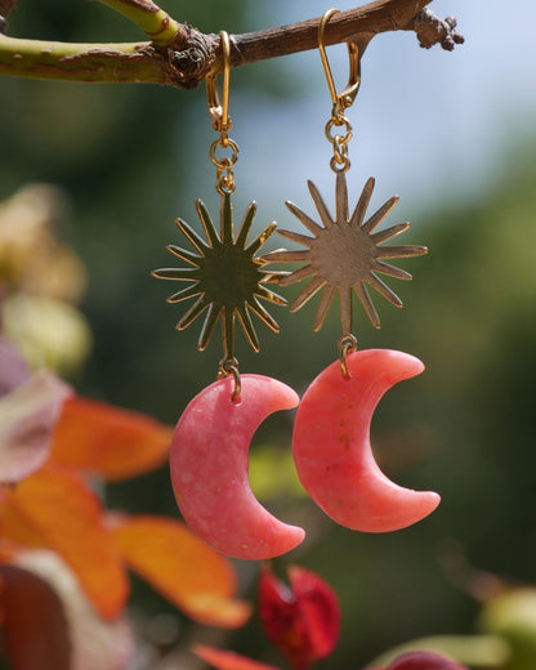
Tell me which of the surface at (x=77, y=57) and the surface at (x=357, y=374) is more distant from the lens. The surface at (x=357, y=374)
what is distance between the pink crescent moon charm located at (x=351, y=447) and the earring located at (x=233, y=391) 0.8 inches
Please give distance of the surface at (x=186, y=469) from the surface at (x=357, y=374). 1.3 inches
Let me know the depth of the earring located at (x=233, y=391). 8.5 inches
